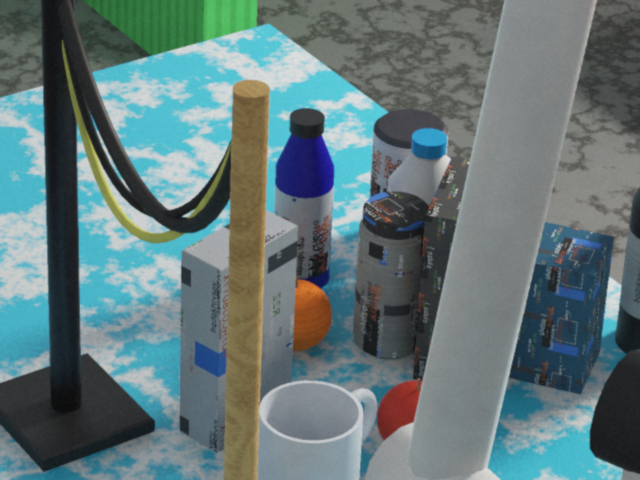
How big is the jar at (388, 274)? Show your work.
Real span ≈ 14.3 cm
Edges: (380, 358), (396, 191)
Apparent span = sqrt((396 - 380)^2 + (358 - 191)^2) = 168 px
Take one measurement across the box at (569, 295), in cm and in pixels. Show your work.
Real span ≈ 13.3 cm
Edges: (548, 386), (585, 231)
Apparent span = sqrt((585 - 548)^2 + (386 - 231)^2) = 159 px
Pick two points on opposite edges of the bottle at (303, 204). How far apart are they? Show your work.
Real span ≈ 15.5 cm
Edges: (300, 279), (307, 108)
Apparent span = sqrt((307 - 300)^2 + (279 - 108)^2) = 171 px
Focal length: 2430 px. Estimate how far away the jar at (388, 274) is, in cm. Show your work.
Depth = focal length * real span / apparent span = 2430 * 14.3 / 168 = 206.8 cm
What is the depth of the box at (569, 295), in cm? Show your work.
Depth = focal length * real span / apparent span = 2430 * 13.3 / 159 = 203.3 cm
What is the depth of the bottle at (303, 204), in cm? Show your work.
Depth = focal length * real span / apparent span = 2430 * 15.5 / 171 = 220.3 cm
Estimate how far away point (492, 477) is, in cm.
168.8
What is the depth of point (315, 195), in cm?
207.8
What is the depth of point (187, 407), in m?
1.934
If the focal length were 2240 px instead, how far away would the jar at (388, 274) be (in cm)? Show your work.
Depth = focal length * real span / apparent span = 2240 * 14.3 / 168 = 190.7 cm
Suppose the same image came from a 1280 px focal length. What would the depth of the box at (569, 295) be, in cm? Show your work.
Depth = focal length * real span / apparent span = 1280 * 13.3 / 159 = 107.1 cm
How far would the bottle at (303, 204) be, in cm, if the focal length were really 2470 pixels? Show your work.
Depth = focal length * real span / apparent span = 2470 * 15.5 / 171 = 223.9 cm
